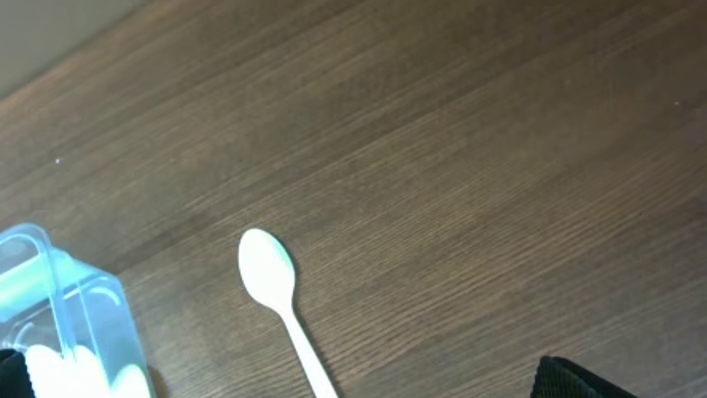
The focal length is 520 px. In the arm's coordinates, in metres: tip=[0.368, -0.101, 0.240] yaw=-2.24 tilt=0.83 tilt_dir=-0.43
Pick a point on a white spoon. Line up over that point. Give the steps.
White spoon: pixel (265, 263)
Spot straight below the gripper: (385, 387)
Gap right in the image ≈ -0.079 m
Gap up in the image ≈ 0.083 m
Image right, in the arm's axes = (cos(yaw), sin(yaw)) = (cos(-2.24), sin(-2.24)) = (-0.620, -0.784)
Image up, in the arm's axes = (-sin(yaw), cos(yaw)) = (0.784, -0.620)
Move = gap right · image right + gap up · image up = -0.079 · (-0.620, -0.784) + 0.083 · (0.784, -0.620) = (0.114, 0.010) m
Goal = tip + move = (0.368, -0.101) + (0.114, 0.010) = (0.482, -0.091) m
Length of the move = √(0.114² + 0.010²) = 0.114 m
Lined up to begin with (within 0.02 m)? 0.114 ≥ 0.02, so no
